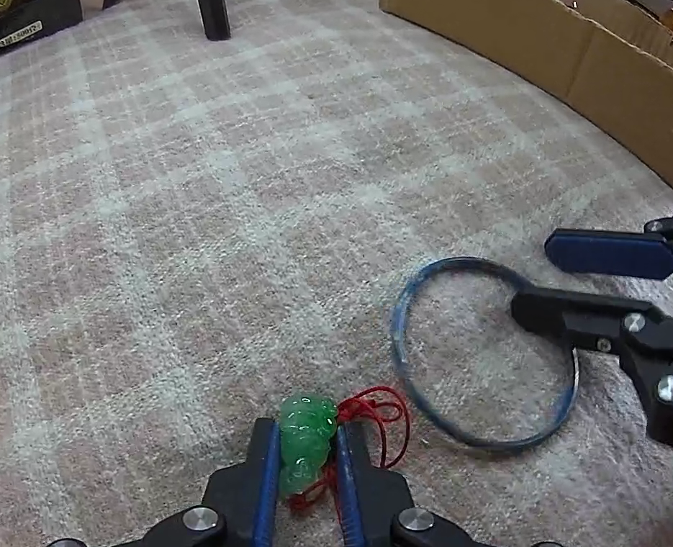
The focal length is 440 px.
Q: The bed blanket @ (x=86, y=227) or the green pendant @ (x=306, y=451): which one is nearer the camera?
A: green pendant
Q: The spot at pixel (x=252, y=482) or the spot at pixel (x=435, y=139): which one is nearer the camera?
A: spot at pixel (x=252, y=482)
Q: The spot at pixel (x=93, y=104) or the spot at pixel (x=604, y=532): which one is nearer the camera?
A: spot at pixel (x=604, y=532)
Q: The spot at pixel (x=286, y=503) or the spot at pixel (x=450, y=343): which one is nearer the camera?
A: spot at pixel (x=286, y=503)
Q: Give me the depth of the spot at pixel (x=1, y=227). I need it in millimeters. Roughly is fine. Leave out the unit.
A: 141
